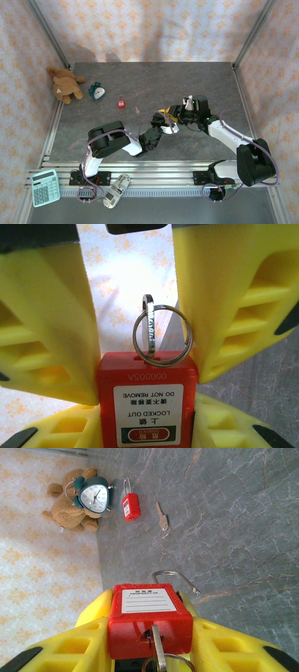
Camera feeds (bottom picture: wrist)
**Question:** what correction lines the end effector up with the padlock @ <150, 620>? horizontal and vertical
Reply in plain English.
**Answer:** Needs 0.1 cm left and 1.4 cm up to point at the padlock @ <150, 620>.

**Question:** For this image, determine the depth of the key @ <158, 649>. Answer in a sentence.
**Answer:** I'd say 7.0 cm.

